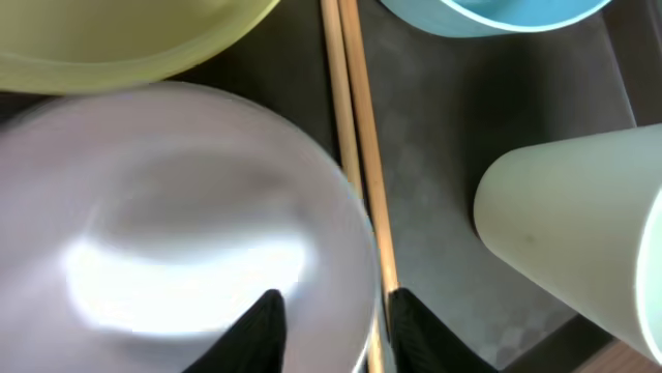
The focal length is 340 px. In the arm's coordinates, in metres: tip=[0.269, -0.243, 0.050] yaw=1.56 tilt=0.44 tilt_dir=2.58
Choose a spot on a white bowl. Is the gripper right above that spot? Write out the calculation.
White bowl: pixel (166, 228)
Spot straight below the gripper: (308, 267)
Gap right in the image ≈ -0.051 m
Gap up in the image ≈ 0.016 m
Image right, in the arm's axes = (cos(yaw), sin(yaw)) = (cos(1.56), sin(1.56)) = (0.011, 1.000)
Image up, in the arm's axes = (-sin(yaw), cos(yaw)) = (-1.000, 0.011)
Move = gap right · image right + gap up · image up = -0.051 · (0.011, 1.000) + 0.016 · (-1.000, 0.011) = (-0.017, -0.051) m
Goal = tip + move = (0.269, -0.243) + (-0.017, -0.051) = (0.252, -0.294) m
Length of the move = √((-0.017)² + (-0.051)²) = 0.054 m
Lined up (within 0.02 m)? 0.054 ≥ 0.02, so no
